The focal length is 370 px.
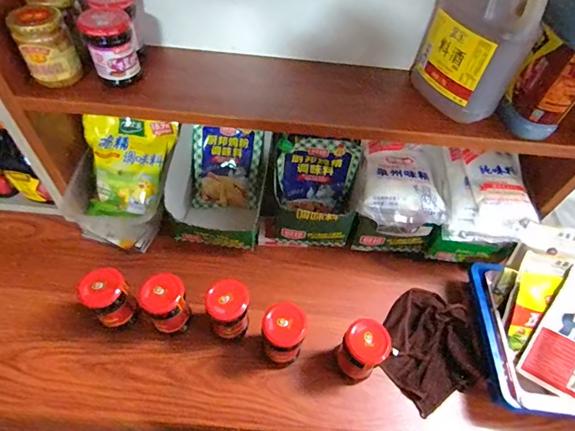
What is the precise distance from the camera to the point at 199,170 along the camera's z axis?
0.76 m

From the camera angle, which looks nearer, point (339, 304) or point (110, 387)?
point (110, 387)

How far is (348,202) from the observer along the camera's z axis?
0.72 meters

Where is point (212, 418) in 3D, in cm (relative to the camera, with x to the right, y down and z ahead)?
(-12.0, 32.3, 59.3)

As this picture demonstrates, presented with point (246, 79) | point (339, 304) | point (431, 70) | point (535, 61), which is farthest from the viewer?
point (339, 304)

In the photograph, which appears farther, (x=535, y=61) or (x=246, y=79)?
(x=246, y=79)

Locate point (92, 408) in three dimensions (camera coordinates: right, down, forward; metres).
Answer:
(-0.310, 0.307, 0.592)

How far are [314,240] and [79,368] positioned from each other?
45.6cm

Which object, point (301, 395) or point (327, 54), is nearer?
point (301, 395)

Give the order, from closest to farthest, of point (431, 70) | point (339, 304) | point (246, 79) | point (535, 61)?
point (535, 61)
point (431, 70)
point (246, 79)
point (339, 304)

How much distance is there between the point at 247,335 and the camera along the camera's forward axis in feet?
2.09

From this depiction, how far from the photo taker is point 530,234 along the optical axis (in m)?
0.64

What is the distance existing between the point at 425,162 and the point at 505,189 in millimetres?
144

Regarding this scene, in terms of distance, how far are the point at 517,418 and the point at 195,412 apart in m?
0.53

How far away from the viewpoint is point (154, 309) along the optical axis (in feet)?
1.81

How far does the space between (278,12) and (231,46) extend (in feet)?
0.34

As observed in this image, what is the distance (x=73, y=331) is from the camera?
2.052ft

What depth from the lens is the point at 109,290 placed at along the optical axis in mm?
555

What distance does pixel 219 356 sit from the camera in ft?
2.05

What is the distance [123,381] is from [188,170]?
0.39 m

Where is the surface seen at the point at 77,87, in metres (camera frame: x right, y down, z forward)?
(-0.311, -0.189, 0.550)

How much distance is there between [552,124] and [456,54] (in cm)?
17.3

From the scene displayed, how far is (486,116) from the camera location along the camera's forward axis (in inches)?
22.50
